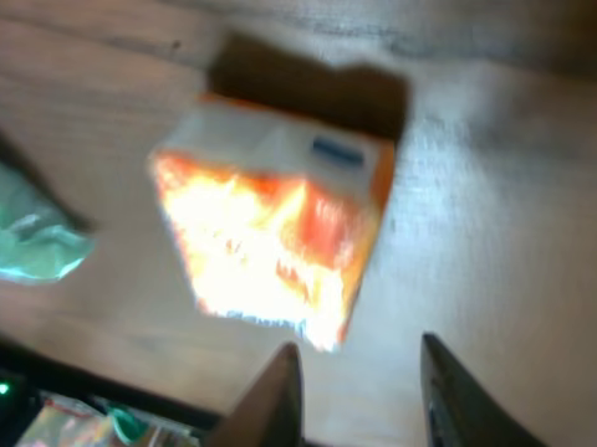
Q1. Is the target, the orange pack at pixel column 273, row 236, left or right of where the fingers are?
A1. left

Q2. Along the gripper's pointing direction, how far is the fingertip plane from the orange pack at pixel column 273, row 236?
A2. 0.014 meters

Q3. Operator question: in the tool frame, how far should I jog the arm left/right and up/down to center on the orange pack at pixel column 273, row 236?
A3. 0.018 meters left, 0.028 meters up

